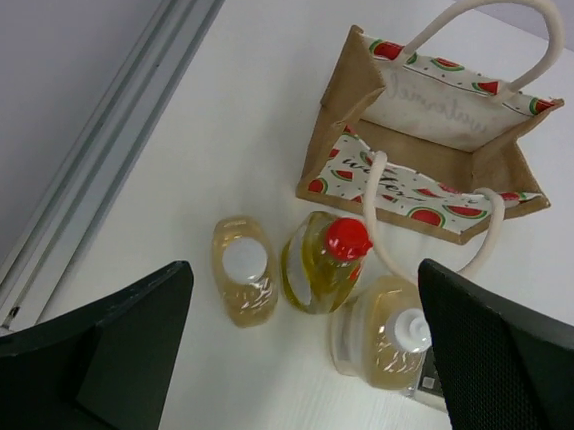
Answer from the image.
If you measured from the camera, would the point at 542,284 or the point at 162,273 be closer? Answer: point at 162,273
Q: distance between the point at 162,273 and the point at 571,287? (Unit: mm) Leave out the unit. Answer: 545
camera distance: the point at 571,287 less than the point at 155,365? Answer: no
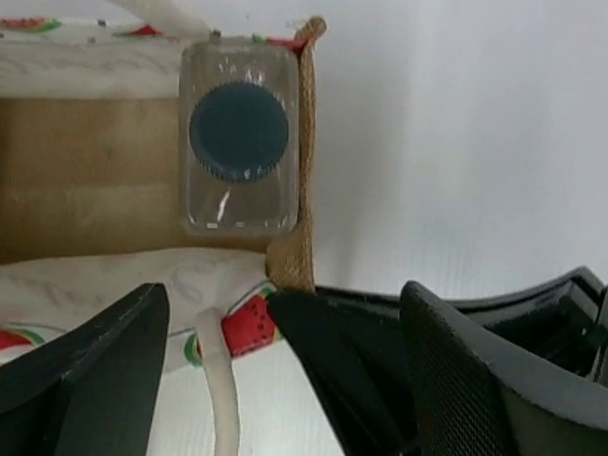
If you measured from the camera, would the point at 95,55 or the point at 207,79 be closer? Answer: point at 207,79
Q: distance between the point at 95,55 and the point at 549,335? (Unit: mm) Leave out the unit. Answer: 219
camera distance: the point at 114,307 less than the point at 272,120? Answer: yes
